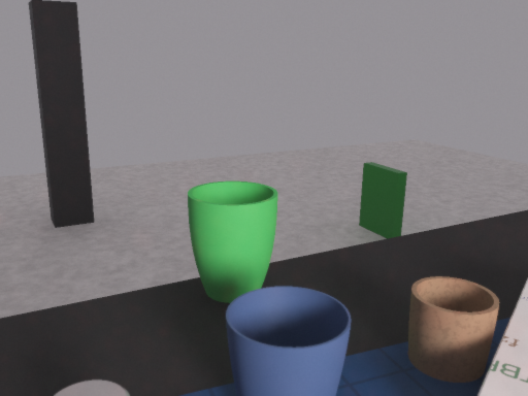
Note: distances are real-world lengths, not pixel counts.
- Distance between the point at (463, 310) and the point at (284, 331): 11 centimeters
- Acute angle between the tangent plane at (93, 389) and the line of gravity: 90 deg
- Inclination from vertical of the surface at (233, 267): 10 deg
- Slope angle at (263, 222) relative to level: 88 deg
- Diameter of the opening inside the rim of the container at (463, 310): 4 centimeters
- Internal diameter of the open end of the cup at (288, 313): 5 centimeters
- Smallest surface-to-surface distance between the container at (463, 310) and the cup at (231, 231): 10 centimeters
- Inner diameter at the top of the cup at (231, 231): 5 centimeters
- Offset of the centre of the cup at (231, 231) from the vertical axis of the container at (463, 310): 15 centimeters
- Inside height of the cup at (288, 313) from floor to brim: 5 centimeters
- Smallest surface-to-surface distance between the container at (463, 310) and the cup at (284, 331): 5 centimeters
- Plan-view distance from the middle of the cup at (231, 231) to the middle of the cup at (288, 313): 13 centimeters
